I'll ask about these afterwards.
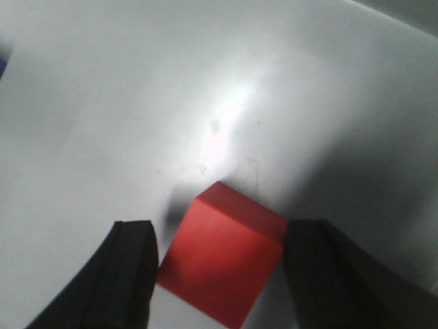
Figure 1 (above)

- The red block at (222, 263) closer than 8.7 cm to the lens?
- No.
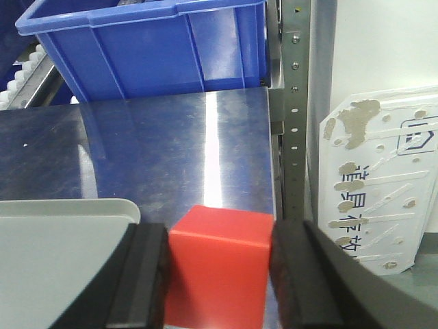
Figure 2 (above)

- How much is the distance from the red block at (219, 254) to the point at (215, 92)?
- Best guess: 43.2 cm.
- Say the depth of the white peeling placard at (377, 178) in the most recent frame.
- Approximately 84.1 cm.
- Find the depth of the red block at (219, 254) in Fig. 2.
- Roughly 10.5 cm from the viewpoint.
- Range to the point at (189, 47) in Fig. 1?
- The point at (189, 47) in Fig. 1 sits about 14.9 cm away.
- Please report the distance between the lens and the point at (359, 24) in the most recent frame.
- Its depth is about 63.1 cm.
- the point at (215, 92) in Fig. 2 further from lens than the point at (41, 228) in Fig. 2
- Yes.
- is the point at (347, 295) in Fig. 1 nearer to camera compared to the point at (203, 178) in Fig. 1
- Yes.
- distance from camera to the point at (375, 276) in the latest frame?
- Around 8.0 cm.
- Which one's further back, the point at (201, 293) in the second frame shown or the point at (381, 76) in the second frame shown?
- I think the point at (381, 76) in the second frame shown.
